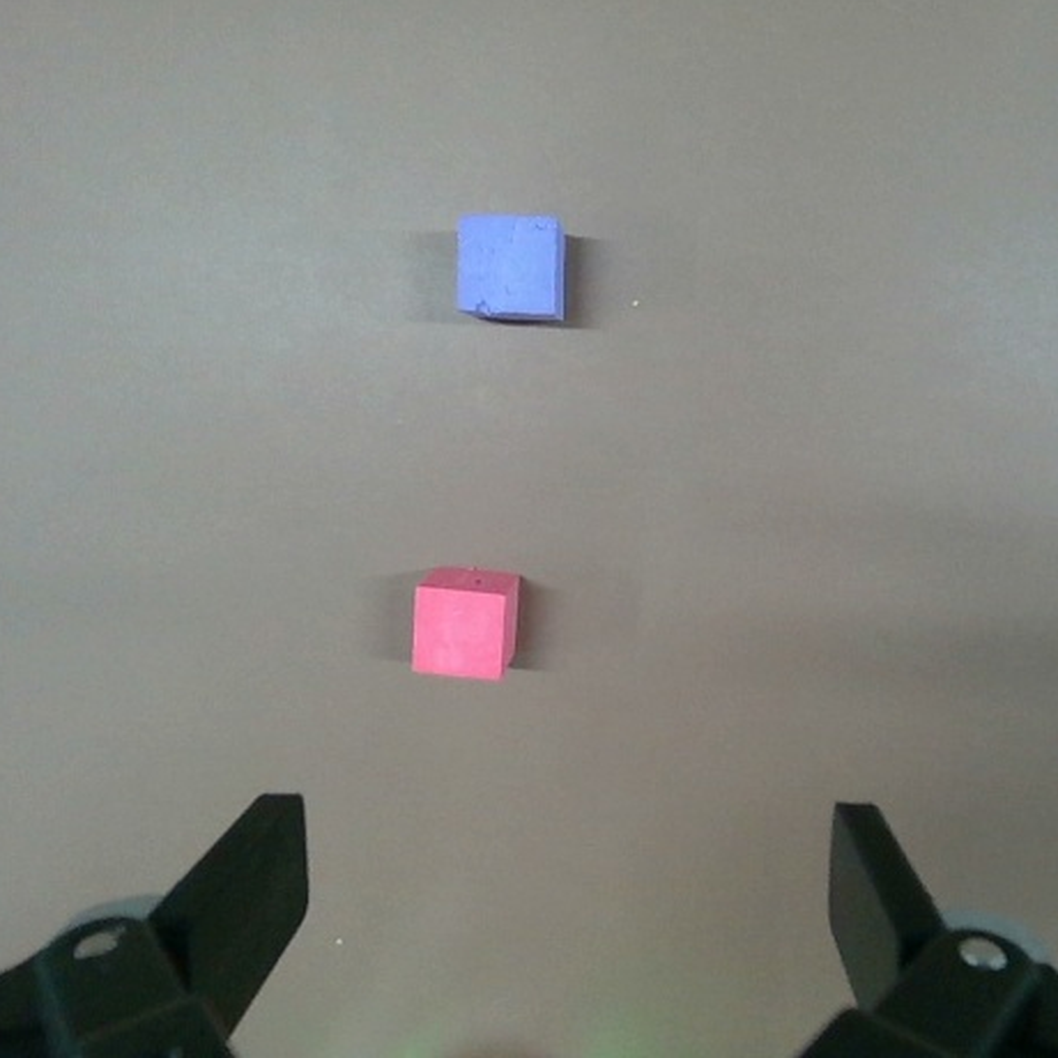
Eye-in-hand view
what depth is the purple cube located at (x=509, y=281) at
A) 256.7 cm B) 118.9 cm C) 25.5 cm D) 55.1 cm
D
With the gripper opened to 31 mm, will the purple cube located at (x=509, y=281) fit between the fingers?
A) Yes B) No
B
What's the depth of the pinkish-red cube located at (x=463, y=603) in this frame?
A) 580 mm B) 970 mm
A
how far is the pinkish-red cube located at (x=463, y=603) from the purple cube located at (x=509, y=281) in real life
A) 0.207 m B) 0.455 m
A
